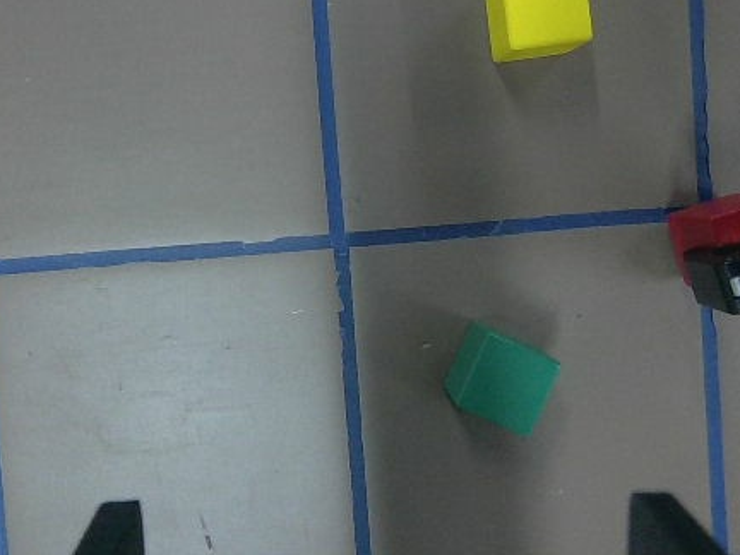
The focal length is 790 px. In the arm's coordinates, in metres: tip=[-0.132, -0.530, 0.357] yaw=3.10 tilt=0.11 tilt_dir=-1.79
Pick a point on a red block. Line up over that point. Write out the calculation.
Red block: pixel (722, 221)
Where the gripper would land: (331, 314)
Offset right in the picture: about 0.230 m
Offset up in the picture: about 0.056 m
Picture right, in the arm's axes = (cos(yaw), sin(yaw)) = (cos(3.10), sin(3.10)) = (-0.999, 0.042)
Picture up, in the arm's axes = (-sin(yaw), cos(yaw)) = (-0.042, -0.999)
Move = offset right * picture right + offset up * picture up = 0.230 * (-0.999, 0.042) + 0.056 * (-0.042, -0.999) = (-0.232, -0.046) m
New position = tip + move = (-0.132, -0.530) + (-0.232, -0.046) = (-0.364, -0.576) m
Distance to move = sqrt((-0.232)^2 + (-0.046)^2) = 0.237 m
Lined up already (within 0.02 m)? 0.237 >= 0.02, so no
